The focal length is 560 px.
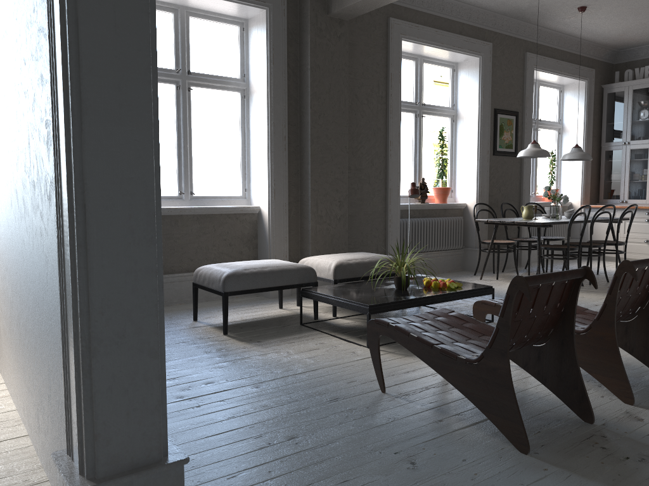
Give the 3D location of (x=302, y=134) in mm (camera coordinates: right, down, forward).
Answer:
(-459, -1081, 5585)

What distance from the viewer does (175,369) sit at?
130 inches

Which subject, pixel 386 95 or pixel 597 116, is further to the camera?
pixel 597 116

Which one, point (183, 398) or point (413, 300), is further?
point (413, 300)

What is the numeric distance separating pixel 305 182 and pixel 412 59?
100.0 inches

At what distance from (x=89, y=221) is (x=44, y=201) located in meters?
0.54

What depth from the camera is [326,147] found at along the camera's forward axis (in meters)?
5.60

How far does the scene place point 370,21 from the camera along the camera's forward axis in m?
6.07

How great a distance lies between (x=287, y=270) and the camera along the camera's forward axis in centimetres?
440

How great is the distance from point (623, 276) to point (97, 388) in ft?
8.23

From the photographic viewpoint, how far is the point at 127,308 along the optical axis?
1.44 m

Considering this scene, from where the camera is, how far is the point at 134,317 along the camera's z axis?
1.46m

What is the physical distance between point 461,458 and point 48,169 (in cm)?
180

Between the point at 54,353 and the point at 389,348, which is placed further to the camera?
the point at 389,348

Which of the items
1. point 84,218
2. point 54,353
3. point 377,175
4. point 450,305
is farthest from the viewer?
point 377,175

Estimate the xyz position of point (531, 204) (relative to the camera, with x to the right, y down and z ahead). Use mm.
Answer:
(2716, -580, 8347)

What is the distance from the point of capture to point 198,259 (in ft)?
17.4

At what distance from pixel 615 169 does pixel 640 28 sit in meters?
2.14

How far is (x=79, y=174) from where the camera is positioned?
137 cm

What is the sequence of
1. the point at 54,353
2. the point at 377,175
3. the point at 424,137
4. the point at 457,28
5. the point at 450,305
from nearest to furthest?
the point at 54,353, the point at 450,305, the point at 377,175, the point at 457,28, the point at 424,137

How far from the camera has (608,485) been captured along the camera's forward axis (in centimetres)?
200

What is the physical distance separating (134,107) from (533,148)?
18.6 feet

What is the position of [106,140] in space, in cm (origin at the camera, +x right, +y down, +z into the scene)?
(-60, -25, 138)
